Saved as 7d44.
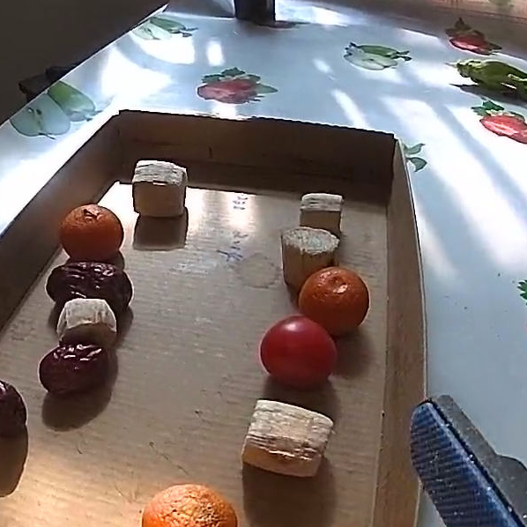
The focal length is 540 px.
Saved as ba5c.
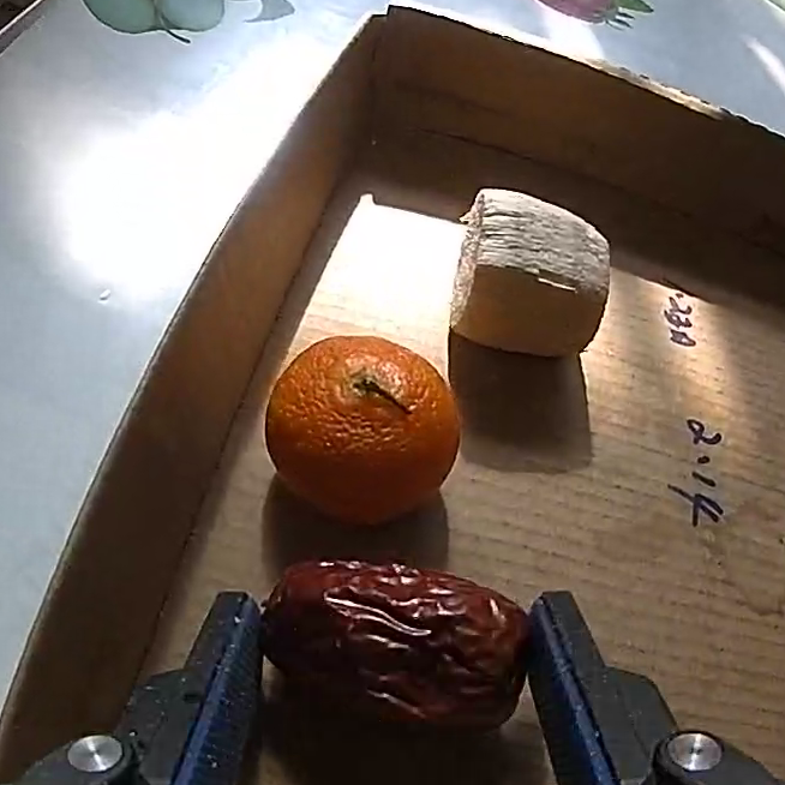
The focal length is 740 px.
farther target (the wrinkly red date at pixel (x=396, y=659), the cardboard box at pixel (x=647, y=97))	cardboard box
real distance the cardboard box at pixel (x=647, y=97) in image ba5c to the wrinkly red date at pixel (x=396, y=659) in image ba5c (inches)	6.4
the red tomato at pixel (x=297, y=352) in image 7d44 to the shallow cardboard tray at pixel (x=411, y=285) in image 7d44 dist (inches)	2.7
